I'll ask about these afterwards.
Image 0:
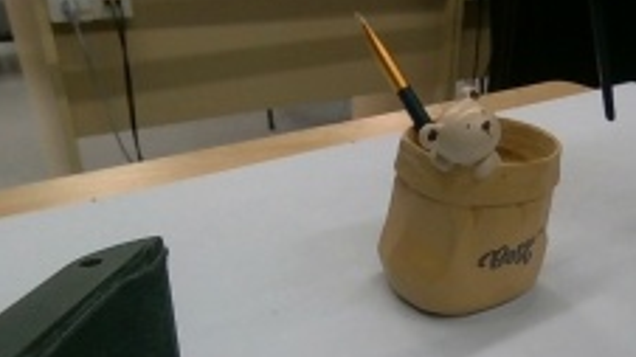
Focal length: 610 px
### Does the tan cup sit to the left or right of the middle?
right

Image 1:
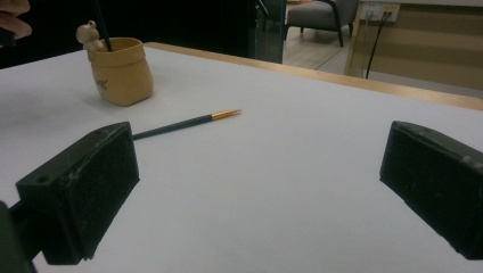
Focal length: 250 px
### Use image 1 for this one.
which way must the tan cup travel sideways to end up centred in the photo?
right

